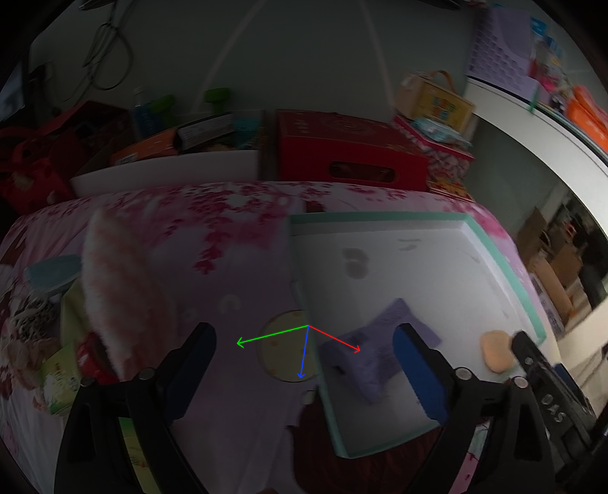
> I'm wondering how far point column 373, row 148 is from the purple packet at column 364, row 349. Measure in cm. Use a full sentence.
The distance separating the purple packet at column 364, row 349 and point column 373, row 148 is roughly 40 centimetres.
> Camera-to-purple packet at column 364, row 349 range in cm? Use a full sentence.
From the look of it, the purple packet at column 364, row 349 is 16 centimetres from the camera.
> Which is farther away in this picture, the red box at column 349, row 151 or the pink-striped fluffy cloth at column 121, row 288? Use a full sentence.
Between the red box at column 349, row 151 and the pink-striped fluffy cloth at column 121, row 288, the one lying at greater depth is the red box.
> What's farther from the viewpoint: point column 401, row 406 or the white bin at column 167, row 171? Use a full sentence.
As for point column 401, row 406 and the white bin at column 167, row 171, the farther away is the white bin at column 167, row 171.
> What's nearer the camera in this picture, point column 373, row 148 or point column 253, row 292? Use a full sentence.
Comparing how far point column 373, row 148 and point column 253, row 292 are from the camera, the nearer is point column 253, row 292.
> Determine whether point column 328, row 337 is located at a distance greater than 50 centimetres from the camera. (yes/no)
No.
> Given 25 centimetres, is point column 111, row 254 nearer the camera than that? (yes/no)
Yes.
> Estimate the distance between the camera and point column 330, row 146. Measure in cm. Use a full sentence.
Point column 330, row 146 sits 40 centimetres from the camera.
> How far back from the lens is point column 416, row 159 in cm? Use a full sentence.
Relative to the camera, point column 416, row 159 sits at a depth of 44 centimetres.
